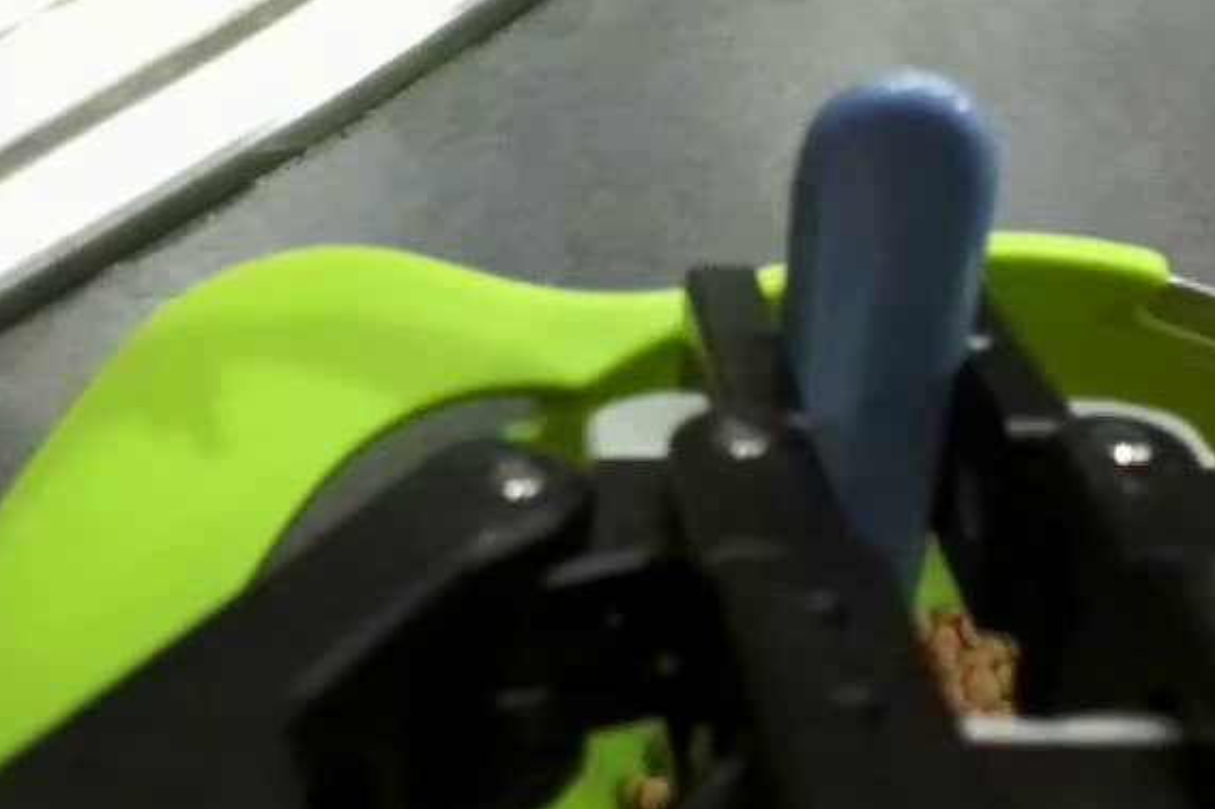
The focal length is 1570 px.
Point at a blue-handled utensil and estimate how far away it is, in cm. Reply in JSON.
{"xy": [900, 284], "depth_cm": 14.8}
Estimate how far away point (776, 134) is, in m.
0.287
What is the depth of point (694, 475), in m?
0.123
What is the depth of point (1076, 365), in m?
0.220
